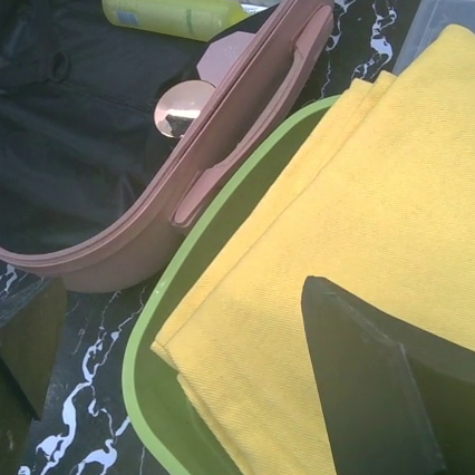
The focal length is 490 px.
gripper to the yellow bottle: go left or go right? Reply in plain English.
I'd say left.
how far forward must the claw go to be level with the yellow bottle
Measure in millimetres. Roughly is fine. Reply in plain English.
Still 382 millimeters.
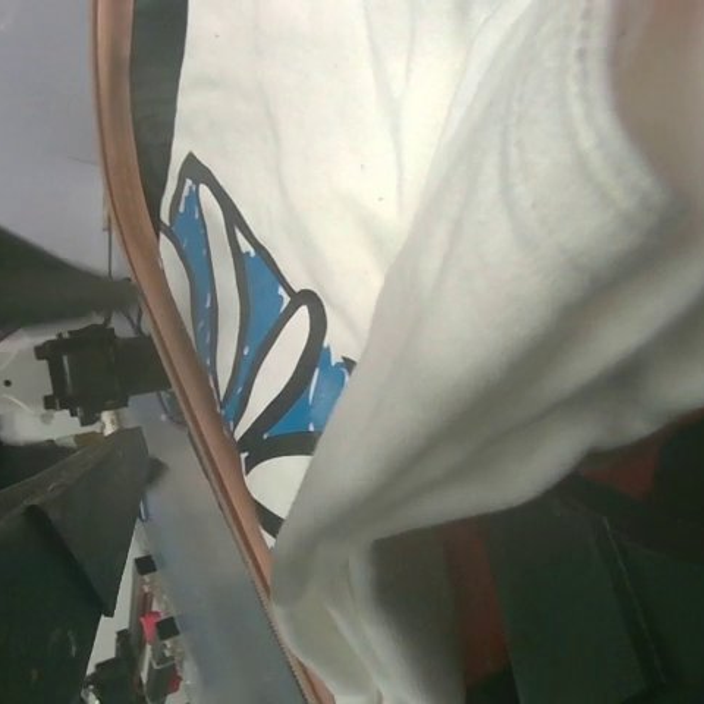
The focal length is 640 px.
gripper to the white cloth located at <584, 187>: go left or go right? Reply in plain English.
I'd say right.
